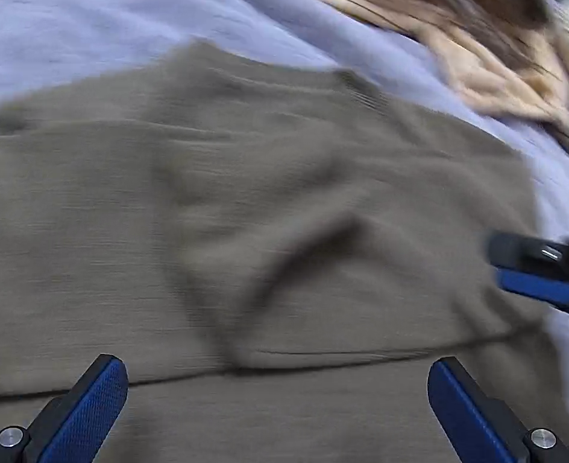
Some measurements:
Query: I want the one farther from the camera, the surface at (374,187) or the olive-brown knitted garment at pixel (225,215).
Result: The surface at (374,187) is the more distant one.
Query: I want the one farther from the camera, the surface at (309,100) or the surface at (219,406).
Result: The surface at (309,100) is the more distant one.
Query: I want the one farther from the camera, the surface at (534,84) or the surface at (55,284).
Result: The surface at (534,84) is the more distant one.
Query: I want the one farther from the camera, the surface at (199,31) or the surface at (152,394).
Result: The surface at (199,31) is the more distant one.
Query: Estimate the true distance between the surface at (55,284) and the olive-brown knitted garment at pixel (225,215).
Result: Close to 99 mm.
